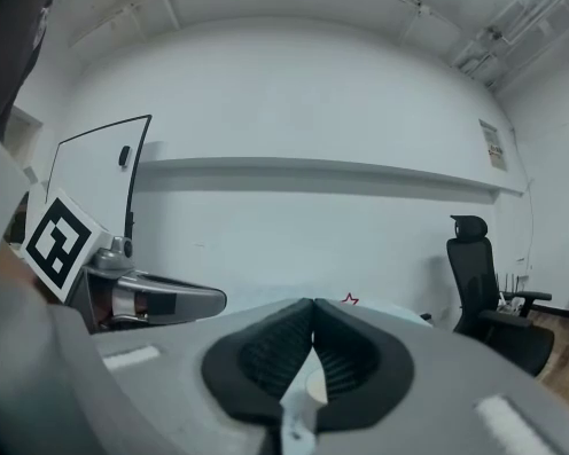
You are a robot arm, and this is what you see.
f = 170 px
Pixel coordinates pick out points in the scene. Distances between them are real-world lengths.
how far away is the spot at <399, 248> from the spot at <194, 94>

About 177.4 cm, straight-line.

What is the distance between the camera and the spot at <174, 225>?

The camera is 107.1 cm from the spot at <174, 225>.

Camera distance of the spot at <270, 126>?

Approximately 91.9 cm.

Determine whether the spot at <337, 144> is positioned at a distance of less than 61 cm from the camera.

No.

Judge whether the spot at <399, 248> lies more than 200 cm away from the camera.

No.

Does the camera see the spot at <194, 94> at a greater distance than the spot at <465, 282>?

Yes.

